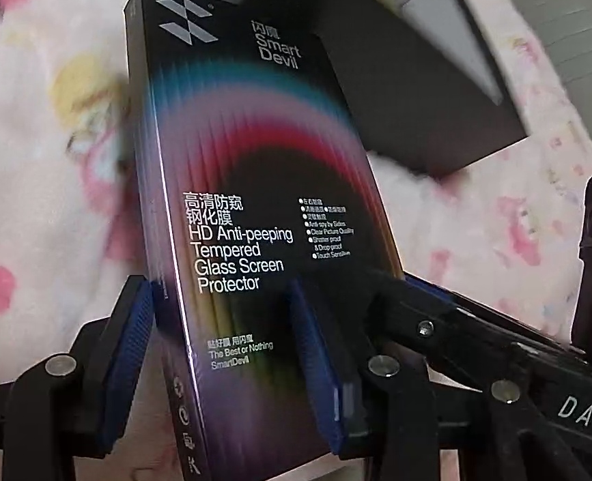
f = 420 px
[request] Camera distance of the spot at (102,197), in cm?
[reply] About 17.0cm.
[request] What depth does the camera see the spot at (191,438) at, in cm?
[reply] About 11.0cm.
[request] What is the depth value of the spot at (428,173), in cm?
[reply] About 38.7cm.
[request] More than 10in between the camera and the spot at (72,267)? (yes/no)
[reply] No.
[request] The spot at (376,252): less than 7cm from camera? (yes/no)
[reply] No.
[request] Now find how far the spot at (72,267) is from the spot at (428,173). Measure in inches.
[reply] About 12.9in.
